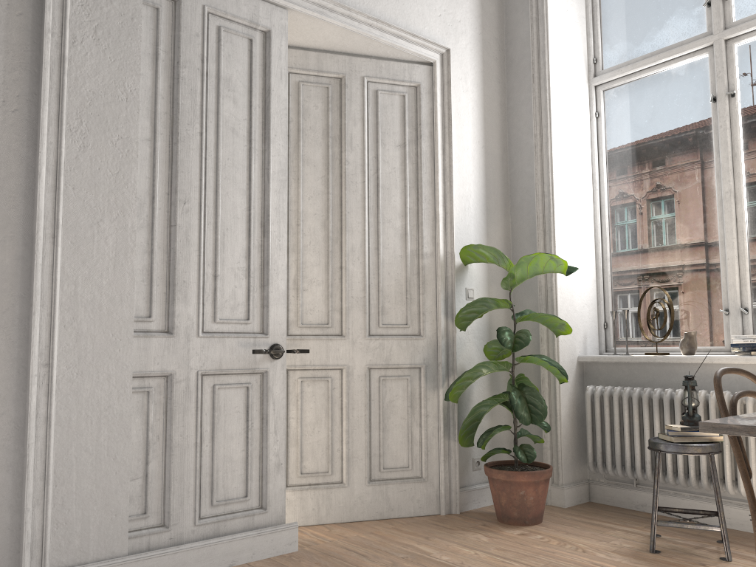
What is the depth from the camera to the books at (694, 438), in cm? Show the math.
Edges: (658, 437), (723, 437)
Physical span across the view ≈ 33.1 cm
Apparent span = 723 - 658 = 65 px
Focal length ≈ 650 px
Depth = focal length * physical span / apparent span = 650 * 33.1 / 65 = 331.0 cm
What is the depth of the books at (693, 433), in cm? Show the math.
Edges: (665, 432), (720, 435)
Physical span across the view ≈ 27.5 cm
Apparent span = sqrt((720 - 665)^2 + (435 - 432)^2) = 55 px
Depth = focal length * physical span / apparent span = 650 * 27.5 / 55 = 325.0 cm
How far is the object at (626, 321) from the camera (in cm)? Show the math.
Edges: (622, 310), (628, 354)
Physical span across the view ≈ 28.7 cm
Apparent span = sqrt((628 - 622)^2 + (354 - 310)^2) = 44 px
Depth = focal length * physical span / apparent span = 650 * 28.7 / 44 = 424.0 cm
